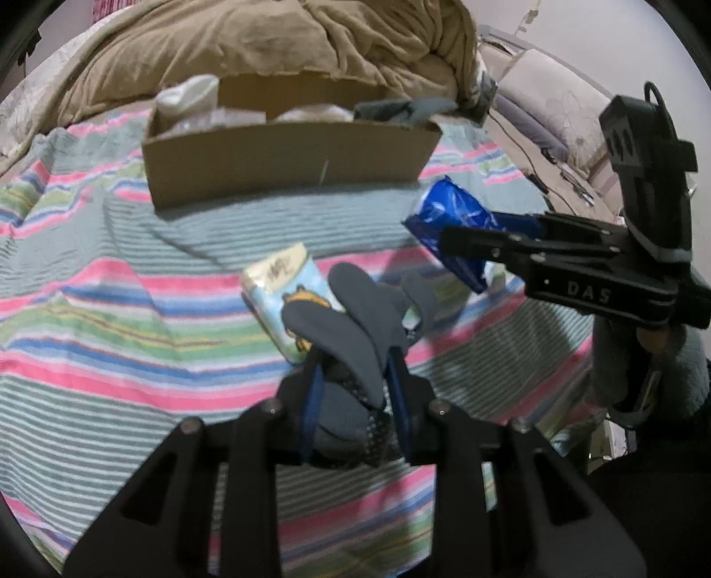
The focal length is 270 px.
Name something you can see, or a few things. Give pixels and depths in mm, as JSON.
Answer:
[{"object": "yellow cartoon animal", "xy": [285, 289], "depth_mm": 158}, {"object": "beige sofa", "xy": [547, 102], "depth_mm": 827}, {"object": "cardboard box", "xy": [285, 165], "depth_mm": 191}]

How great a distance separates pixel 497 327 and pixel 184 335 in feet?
0.808

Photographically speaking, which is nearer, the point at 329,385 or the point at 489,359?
the point at 329,385

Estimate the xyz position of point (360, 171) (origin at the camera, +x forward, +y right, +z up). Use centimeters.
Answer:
(23.0, 0.7, 10.4)

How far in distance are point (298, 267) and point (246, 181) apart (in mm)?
88

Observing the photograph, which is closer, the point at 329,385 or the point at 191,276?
the point at 329,385

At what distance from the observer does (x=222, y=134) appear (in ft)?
0.462

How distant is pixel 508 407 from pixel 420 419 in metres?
0.170

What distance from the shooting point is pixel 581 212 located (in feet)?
1.836

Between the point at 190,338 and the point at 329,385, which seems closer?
the point at 329,385

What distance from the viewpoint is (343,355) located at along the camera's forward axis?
100 millimetres

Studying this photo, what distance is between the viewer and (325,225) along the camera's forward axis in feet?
0.669

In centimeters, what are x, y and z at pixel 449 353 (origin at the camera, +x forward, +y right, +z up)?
(19.9, 7.5, -5.1)

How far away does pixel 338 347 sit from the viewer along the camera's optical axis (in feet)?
0.332

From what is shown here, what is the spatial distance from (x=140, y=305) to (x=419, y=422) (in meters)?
0.168

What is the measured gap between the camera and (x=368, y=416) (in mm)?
101

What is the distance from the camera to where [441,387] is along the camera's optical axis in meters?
0.186

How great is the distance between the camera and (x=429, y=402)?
0.078 m
